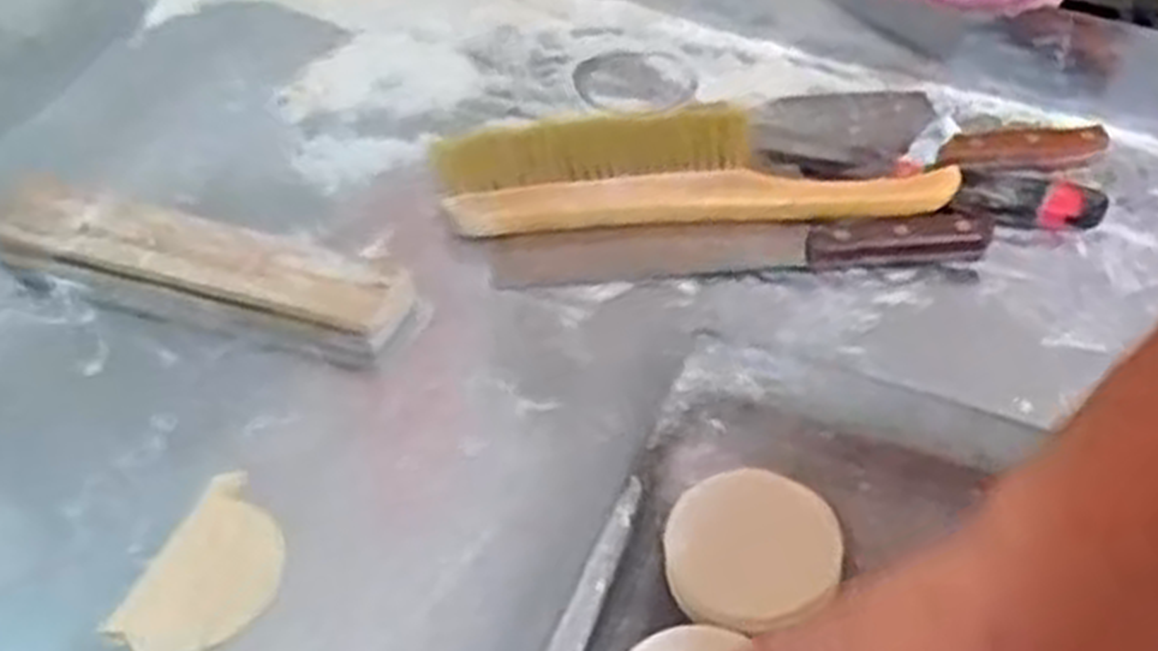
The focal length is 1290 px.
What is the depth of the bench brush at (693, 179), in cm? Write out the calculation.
Edge pixels: (439, 196), (961, 169)
True span parallel to the image plane ≈ 37.0 cm
Span in pixels = sqrt((961 - 439)^2 + (196 - 169)^2) = 523 px
Distance from the camera = focal length * true span / span in pixels = 1290 * 37.0 / 523 = 91.3 cm
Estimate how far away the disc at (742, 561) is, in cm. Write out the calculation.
Edge pixels: (662, 551), (845, 551)
True span parallel to the image plane ≈ 9.5 cm
Span in pixels = 845 - 662 = 183 px
Distance from the camera = focal length * true span / span in pixels = 1290 * 9.5 / 183 = 67.0 cm
